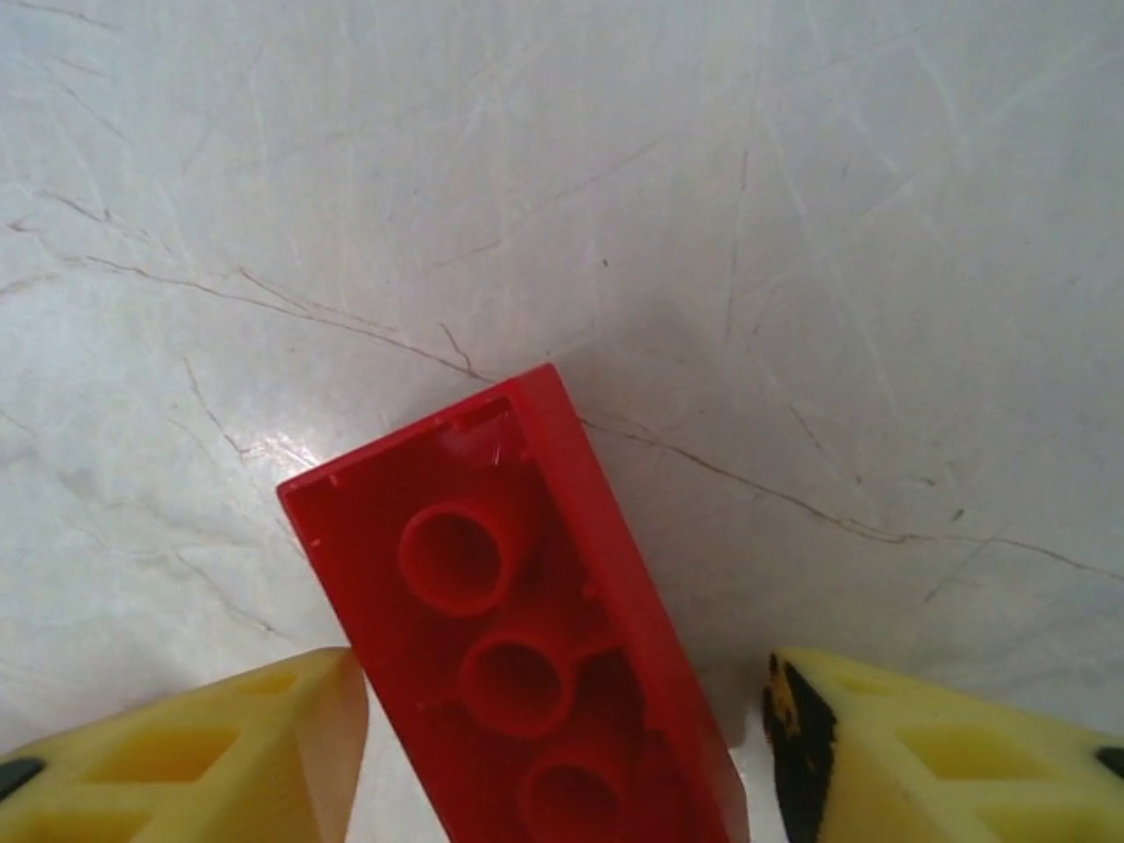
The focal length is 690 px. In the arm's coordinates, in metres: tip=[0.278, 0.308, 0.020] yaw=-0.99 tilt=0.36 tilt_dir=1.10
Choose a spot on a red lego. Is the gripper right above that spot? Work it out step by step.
Red lego: at (475, 554)
Spot straight below the gripper: (564, 684)
Error right in the image ≈ -0.009 m
Error up in the image ≈ 0.020 m
Image right, in the arm's axes = (cos(yaw), sin(yaw)) = (cos(-0.99), sin(-0.99)) = (0.549, -0.836)
Image up, in the arm's axes = (-sin(yaw), cos(yaw)) = (0.836, 0.549)
Move = error right × image right + error up × image up = -0.009 × (0.549, -0.836) + 0.020 × (0.836, 0.549) = (0.012, 0.019) m
Target = tip + move = (0.278, 0.308) + (0.012, 0.019) = (0.290, 0.327) m
Length of the move = √(0.012² + 0.019²) = 0.022 m
Lined up (within 0.02 m)? 0.022 ≥ 0.02, so no
